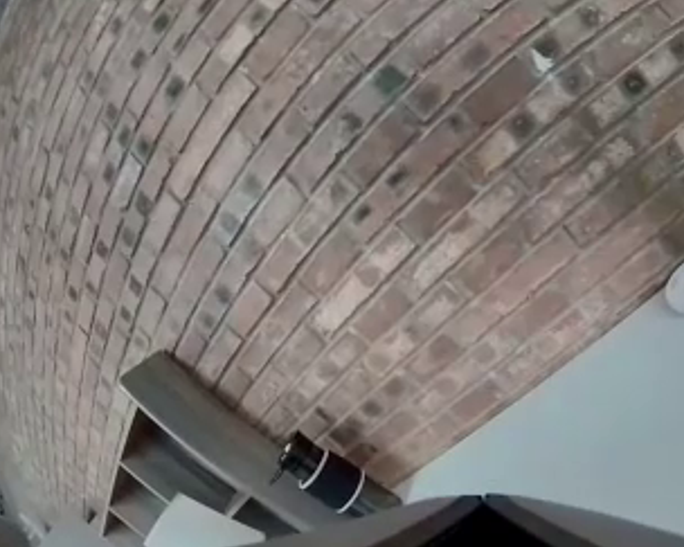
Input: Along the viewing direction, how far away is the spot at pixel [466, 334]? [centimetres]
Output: about 51.1 centimetres
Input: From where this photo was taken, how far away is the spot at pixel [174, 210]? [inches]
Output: about 25.1 inches
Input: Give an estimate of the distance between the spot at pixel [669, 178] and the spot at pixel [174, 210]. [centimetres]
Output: about 80.5 centimetres
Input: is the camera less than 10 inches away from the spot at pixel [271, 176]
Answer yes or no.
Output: no
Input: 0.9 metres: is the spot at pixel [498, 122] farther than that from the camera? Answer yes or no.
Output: no
